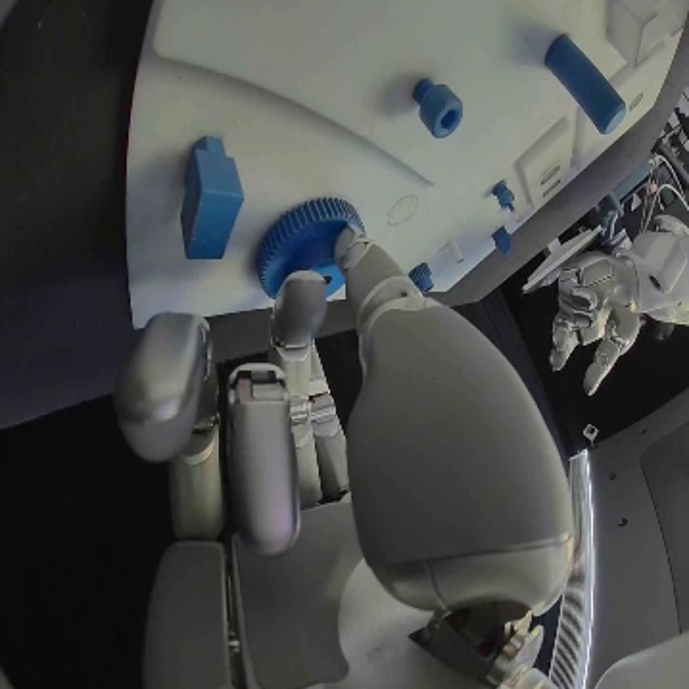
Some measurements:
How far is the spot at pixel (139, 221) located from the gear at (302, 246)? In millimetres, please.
69 mm
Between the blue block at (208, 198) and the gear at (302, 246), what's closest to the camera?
The blue block
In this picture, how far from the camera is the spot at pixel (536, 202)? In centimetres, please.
21.5 cm
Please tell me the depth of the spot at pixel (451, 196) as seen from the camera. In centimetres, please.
15.8 cm
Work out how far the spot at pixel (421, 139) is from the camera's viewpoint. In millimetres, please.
89 mm
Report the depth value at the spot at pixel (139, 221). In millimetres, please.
73 mm
